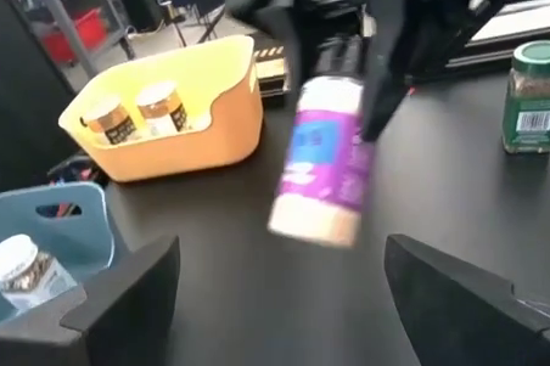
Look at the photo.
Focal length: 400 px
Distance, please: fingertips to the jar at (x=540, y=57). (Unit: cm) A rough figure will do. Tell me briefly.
I'd put it at 39 cm.
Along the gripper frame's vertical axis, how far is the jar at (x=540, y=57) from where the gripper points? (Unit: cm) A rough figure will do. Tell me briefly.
Go 4 cm up.
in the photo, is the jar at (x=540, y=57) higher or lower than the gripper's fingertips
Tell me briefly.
In the photo, the jar at (x=540, y=57) appears higher than the gripper's fingertips.
